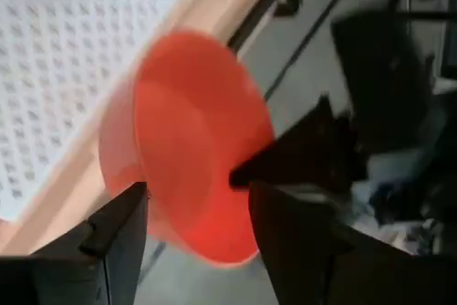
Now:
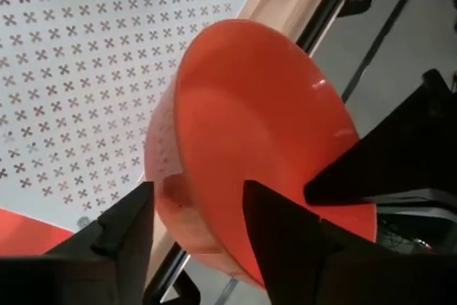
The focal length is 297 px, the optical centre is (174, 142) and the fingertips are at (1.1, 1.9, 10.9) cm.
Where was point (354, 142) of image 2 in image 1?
[270, 141]
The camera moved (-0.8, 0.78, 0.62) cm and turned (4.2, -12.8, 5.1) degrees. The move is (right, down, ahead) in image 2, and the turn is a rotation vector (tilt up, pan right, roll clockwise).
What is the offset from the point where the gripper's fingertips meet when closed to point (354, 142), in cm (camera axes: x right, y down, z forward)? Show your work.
In image 1: (270, 141)
Lens distortion: small
Without the rotation = (270, 141) rotated by (-4.2, 12.8, -5.1) degrees = (351, 151)
Disparity in y = 151 - 142 = 9 px, too small to triangulate
Estimated depth ≈ 15.8 cm
Right of the camera = (x - centre x) · depth / focal length = (354 - 174) · 15.8 / 297 = 9.6 cm
Down from the camera = (y - centre y) · depth / focal length = (142 - 142) · 15.8 / 297 = 0.0 cm
From the fingertips = (right, down, depth) - fingertips = (9.6, 0.0, 15.8) - (1.1, 1.9, 10.9) = (8.5, -1.9, 4.9) cm
Would the fingertips close on that exact spot? no
